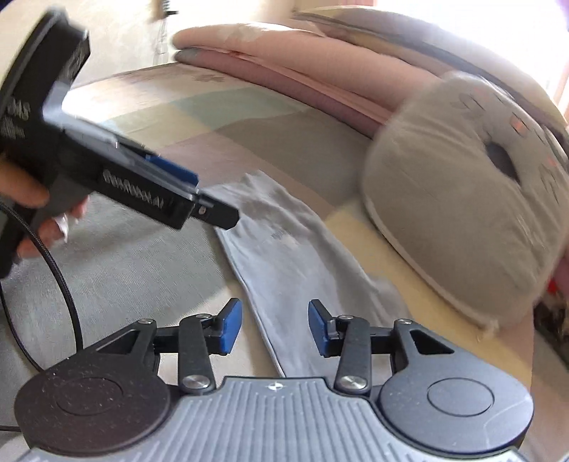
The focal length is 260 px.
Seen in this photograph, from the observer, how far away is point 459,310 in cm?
21.6

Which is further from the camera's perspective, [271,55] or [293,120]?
[271,55]

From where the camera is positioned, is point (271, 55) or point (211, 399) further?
point (271, 55)

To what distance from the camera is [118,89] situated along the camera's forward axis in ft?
1.627

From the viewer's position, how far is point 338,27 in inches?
18.12

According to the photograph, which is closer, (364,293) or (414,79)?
(364,293)

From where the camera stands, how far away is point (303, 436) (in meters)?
0.039

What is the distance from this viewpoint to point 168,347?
0.086 metres

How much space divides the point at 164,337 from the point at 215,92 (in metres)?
0.575

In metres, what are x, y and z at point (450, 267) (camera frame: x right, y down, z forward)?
(0.170, 0.023, 0.219)

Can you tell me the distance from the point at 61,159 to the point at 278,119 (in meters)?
0.425

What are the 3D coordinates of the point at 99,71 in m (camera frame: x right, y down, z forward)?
(-0.920, -0.892, 0.913)

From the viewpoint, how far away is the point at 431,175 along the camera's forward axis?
0.233 metres

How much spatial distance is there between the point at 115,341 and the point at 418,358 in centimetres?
9.1

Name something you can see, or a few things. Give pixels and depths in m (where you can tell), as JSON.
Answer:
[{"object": "strip", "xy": [285, 256], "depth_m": 0.234}, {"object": "black cable", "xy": [60, 284]}]

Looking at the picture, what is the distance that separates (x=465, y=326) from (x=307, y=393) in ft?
0.832

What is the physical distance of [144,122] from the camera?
1.209ft

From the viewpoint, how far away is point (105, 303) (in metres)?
0.167
